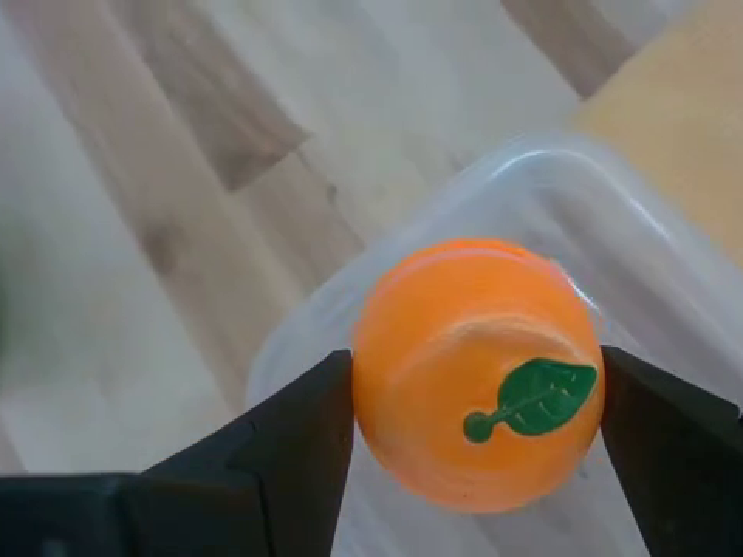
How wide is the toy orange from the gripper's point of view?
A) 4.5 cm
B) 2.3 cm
A)
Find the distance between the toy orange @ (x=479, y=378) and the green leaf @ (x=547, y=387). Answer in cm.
1.2 cm
